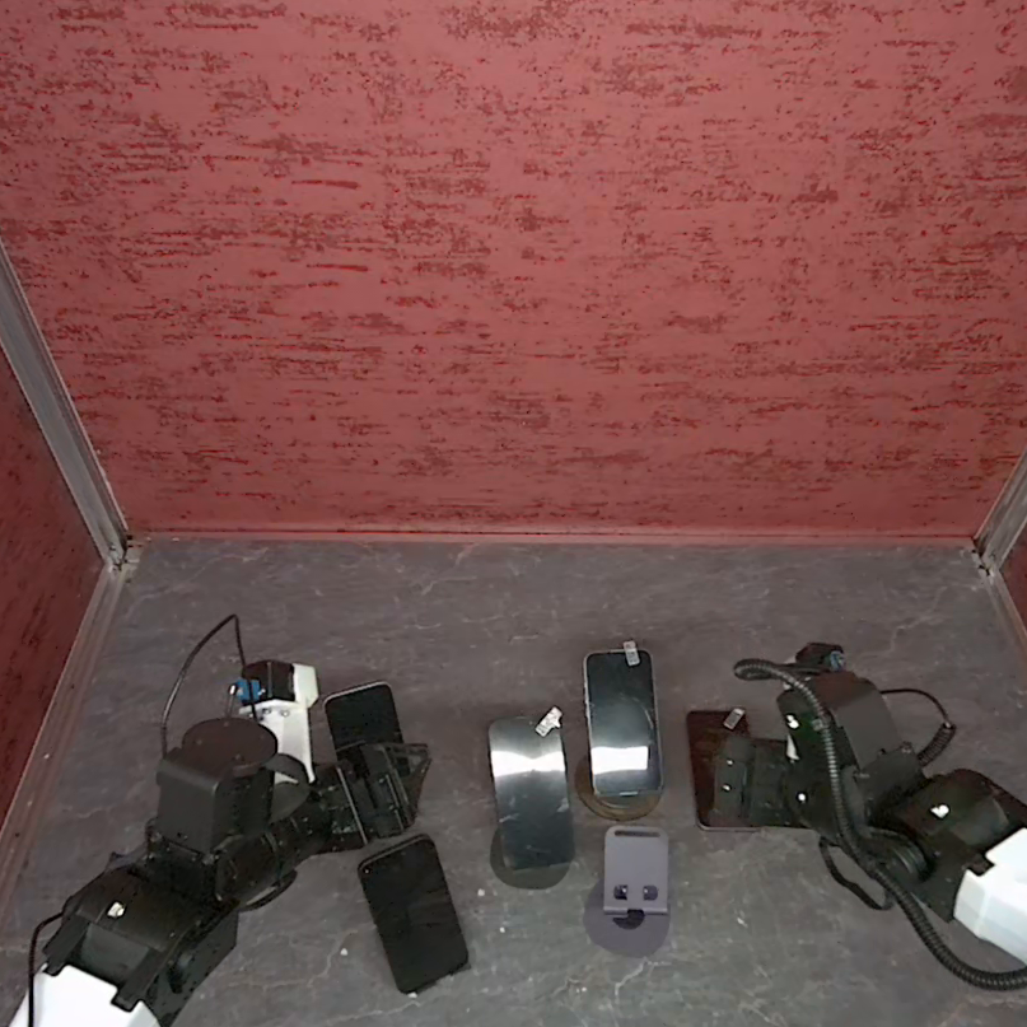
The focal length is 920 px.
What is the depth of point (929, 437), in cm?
114.0
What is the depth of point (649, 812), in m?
0.982
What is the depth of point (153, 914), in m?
0.524
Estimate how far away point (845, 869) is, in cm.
95.1
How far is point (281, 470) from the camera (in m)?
1.176
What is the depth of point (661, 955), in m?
0.884
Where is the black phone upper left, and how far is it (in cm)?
(354, 718), 91.2 cm
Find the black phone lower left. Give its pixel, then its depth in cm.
(411, 882), 81.7 cm
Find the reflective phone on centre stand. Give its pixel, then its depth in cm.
(533, 845), 88.5 cm
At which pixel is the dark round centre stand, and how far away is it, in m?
(535, 878), 0.924 m
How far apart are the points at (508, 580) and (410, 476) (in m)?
0.184
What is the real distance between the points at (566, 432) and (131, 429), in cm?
53.4
